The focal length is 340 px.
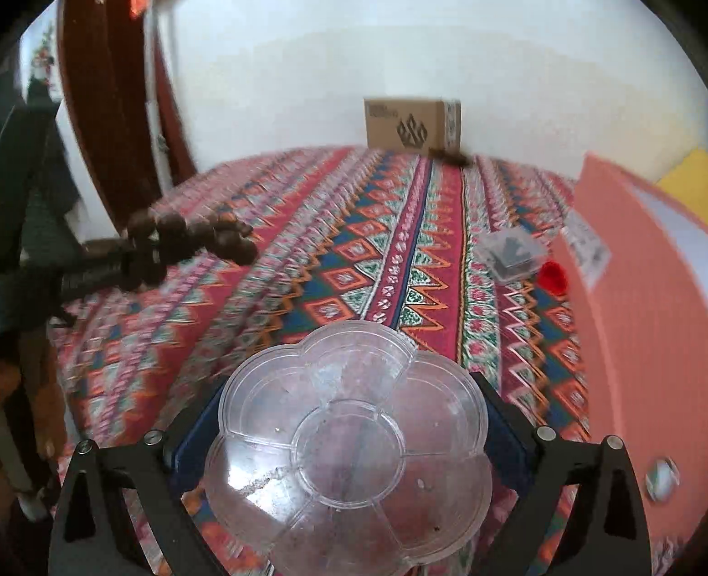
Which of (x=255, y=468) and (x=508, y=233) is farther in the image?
(x=508, y=233)

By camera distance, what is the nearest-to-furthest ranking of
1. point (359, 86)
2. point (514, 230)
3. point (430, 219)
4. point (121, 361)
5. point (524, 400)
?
1. point (524, 400)
2. point (121, 361)
3. point (514, 230)
4. point (430, 219)
5. point (359, 86)

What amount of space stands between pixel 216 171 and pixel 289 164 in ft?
0.659

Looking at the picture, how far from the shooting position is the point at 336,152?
0.501 metres

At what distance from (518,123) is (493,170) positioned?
0.206m

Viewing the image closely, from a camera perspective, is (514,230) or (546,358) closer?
(546,358)

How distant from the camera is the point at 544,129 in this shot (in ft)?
1.448

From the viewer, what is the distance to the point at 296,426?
7.1cm

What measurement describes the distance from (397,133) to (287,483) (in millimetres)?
531

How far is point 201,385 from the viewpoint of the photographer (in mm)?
176

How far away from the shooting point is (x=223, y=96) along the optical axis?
59.8cm

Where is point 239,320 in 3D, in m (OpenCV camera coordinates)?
(-0.095, 0.027, 0.220)

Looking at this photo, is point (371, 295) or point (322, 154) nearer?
point (371, 295)

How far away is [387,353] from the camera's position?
83 mm

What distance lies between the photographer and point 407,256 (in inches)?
10.20

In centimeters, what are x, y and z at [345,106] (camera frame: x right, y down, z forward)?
(-1.8, -42.0, 56.1)

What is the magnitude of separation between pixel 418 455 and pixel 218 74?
0.893m

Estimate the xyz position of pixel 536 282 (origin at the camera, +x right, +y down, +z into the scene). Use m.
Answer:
(0.168, -0.007, 0.222)

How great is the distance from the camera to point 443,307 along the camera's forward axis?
213 mm

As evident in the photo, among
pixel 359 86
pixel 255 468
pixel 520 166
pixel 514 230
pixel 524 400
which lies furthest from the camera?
pixel 359 86

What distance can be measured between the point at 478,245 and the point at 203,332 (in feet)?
0.869

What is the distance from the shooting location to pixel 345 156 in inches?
18.90

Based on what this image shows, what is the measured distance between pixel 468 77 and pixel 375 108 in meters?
0.220
